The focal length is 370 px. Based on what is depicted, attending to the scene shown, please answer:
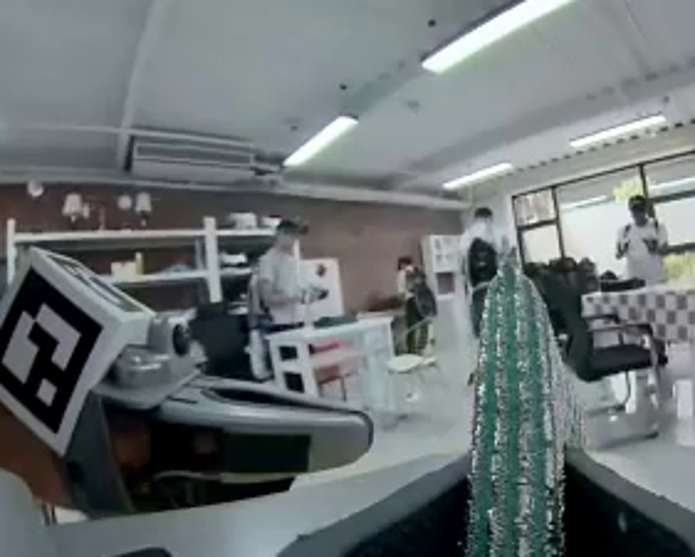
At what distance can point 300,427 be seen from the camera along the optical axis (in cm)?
18.8

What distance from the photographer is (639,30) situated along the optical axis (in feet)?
7.062

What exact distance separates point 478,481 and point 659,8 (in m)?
3.602

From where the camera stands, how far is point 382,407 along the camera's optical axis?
3308 mm

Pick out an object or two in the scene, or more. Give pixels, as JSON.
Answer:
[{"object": "flat green-and-silver metallic mesh scrubber", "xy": [508, 486]}]

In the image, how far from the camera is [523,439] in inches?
2.97

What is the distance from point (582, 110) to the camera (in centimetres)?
343.1

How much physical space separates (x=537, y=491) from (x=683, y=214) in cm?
550.0

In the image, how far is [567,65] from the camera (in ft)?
9.404

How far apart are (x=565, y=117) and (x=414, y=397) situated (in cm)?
353.9

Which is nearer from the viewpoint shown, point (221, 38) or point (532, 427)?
point (532, 427)

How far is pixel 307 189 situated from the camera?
531.1 cm

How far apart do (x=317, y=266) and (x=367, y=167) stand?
4.874 ft

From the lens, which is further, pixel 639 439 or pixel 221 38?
pixel 221 38

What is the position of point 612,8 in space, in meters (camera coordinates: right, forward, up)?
(1.812, 2.005, 2.193)

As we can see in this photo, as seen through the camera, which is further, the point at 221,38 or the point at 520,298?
the point at 221,38

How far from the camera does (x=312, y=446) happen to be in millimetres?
186

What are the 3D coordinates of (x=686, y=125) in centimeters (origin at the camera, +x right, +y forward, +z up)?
(419.9, 326.6, 214.9)
